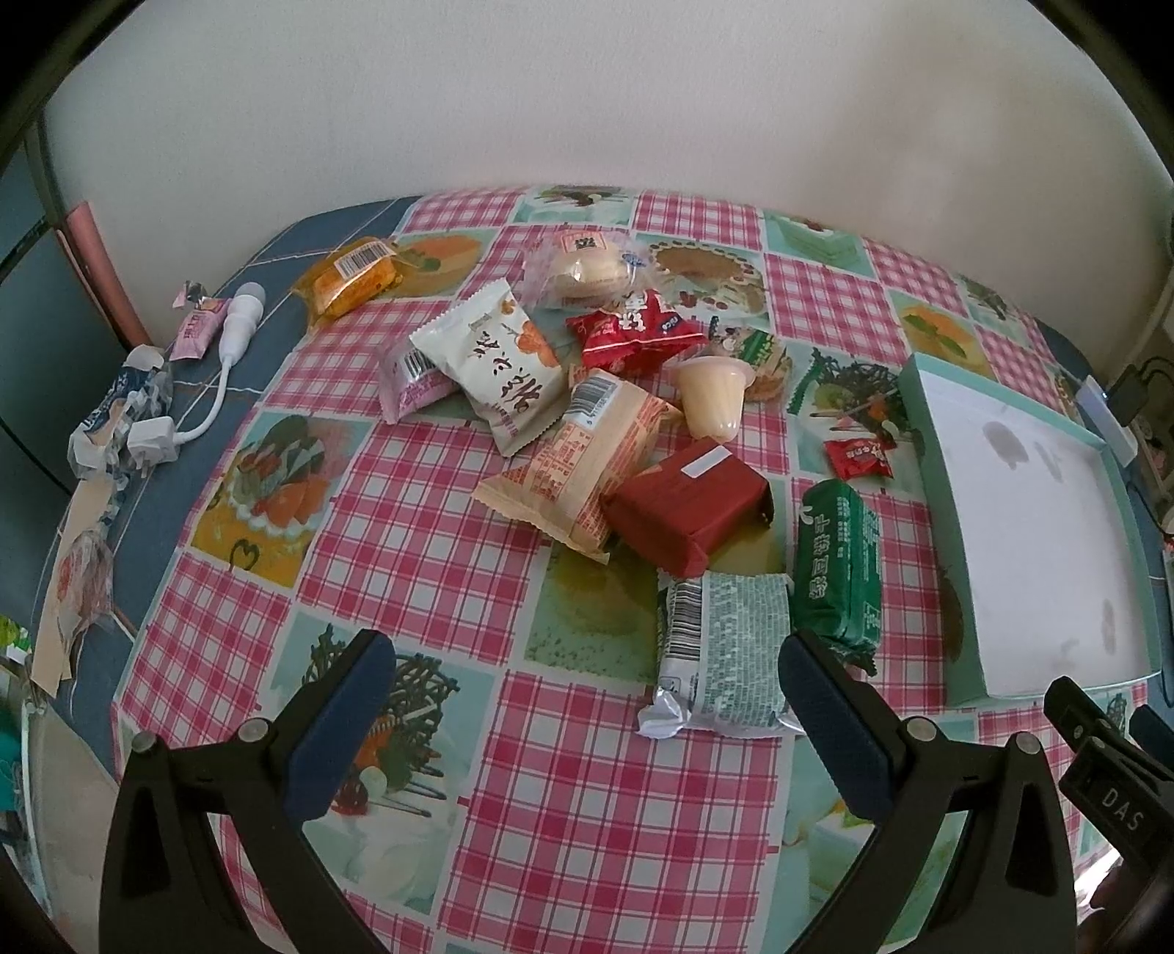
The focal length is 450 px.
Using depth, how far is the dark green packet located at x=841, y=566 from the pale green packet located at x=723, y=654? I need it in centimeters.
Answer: 5.9 cm
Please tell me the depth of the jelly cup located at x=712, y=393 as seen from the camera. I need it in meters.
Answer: 0.215 m
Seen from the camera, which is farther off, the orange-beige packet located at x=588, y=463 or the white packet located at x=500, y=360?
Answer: The white packet
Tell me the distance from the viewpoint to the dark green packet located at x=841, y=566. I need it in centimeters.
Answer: 15.6 cm
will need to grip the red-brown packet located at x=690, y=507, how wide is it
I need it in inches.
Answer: 1.7 in
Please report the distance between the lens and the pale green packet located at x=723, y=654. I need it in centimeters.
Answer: 15.3 cm
